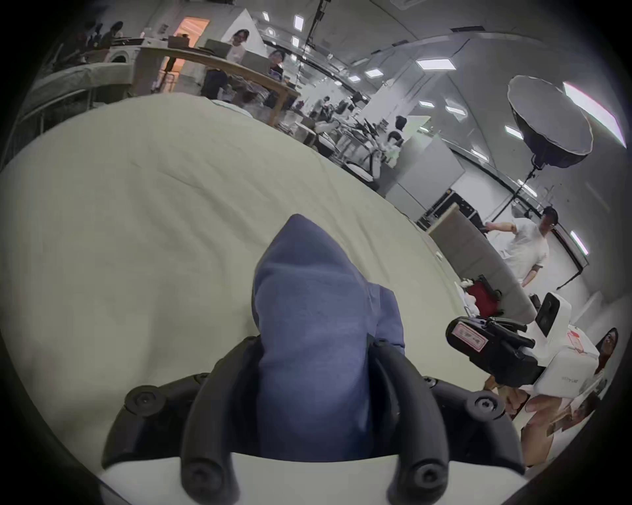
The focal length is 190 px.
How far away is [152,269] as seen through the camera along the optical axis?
12.4 cm

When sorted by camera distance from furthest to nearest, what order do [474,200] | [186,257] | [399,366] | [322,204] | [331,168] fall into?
[474,200] > [331,168] > [322,204] > [186,257] > [399,366]

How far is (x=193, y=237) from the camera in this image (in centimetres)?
17.4

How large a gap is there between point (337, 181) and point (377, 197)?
414 millimetres

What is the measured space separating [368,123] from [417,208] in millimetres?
1937

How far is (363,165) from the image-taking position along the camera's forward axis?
334.0 cm

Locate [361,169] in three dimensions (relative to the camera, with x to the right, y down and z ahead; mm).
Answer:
(757, -1400, 2889)

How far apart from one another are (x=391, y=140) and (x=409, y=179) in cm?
84.6

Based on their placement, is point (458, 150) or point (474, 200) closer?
point (474, 200)

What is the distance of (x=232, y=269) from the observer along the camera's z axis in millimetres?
181

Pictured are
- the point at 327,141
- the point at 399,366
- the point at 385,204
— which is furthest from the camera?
the point at 327,141

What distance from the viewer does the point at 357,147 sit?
3415mm

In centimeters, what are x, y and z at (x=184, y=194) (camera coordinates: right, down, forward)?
(-17.5, -7.8, 20.1)

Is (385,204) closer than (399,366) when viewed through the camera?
No

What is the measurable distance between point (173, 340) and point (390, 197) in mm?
3645

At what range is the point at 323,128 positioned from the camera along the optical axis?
311.2 centimetres

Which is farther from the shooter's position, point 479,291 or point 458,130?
point 458,130

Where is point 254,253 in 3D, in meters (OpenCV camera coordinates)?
(-0.073, 0.000, 0.213)

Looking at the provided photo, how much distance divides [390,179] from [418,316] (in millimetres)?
3511

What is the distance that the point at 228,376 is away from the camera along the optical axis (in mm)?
63

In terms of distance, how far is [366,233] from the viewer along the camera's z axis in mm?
479

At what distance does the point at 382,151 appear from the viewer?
103.64 inches

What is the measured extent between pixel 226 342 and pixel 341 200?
50.1cm
